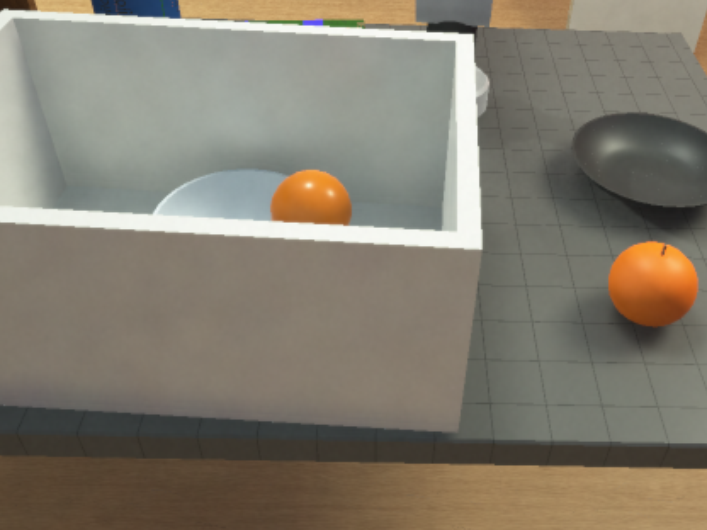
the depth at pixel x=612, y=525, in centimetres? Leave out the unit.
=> 116.8
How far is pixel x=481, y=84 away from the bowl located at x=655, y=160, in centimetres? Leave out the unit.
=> 19.8
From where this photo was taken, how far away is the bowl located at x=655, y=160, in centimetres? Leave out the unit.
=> 75.8
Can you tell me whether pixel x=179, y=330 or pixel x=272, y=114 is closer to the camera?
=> pixel x=179, y=330
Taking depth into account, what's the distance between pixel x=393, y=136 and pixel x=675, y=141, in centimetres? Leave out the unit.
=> 31.4
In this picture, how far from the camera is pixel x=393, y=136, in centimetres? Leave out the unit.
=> 66.0
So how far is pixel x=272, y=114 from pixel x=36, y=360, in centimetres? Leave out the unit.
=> 27.5
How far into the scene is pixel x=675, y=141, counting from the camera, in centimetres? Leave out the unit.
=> 76.3
